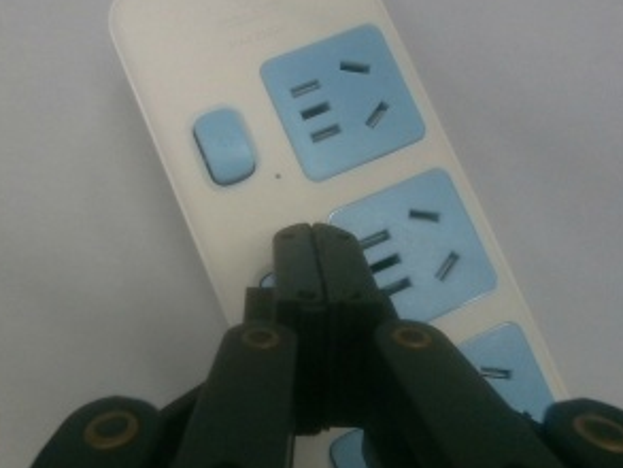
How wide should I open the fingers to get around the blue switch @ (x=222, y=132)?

0.5 in

